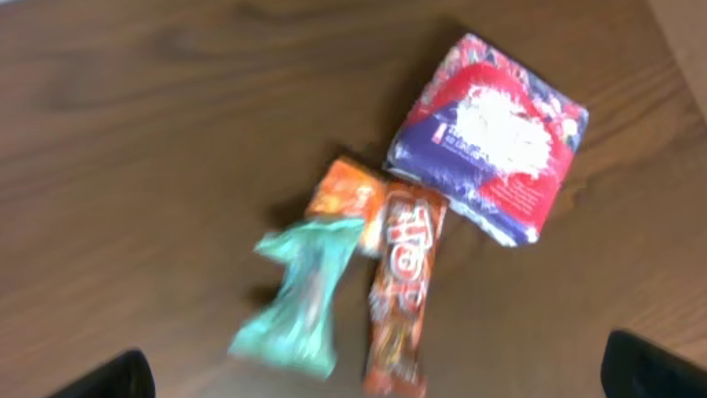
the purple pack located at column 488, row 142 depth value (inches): 13.5
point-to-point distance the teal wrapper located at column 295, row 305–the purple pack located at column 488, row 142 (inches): 7.5
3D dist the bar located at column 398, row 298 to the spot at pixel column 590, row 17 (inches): 13.5
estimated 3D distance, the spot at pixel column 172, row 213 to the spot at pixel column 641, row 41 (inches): 18.9
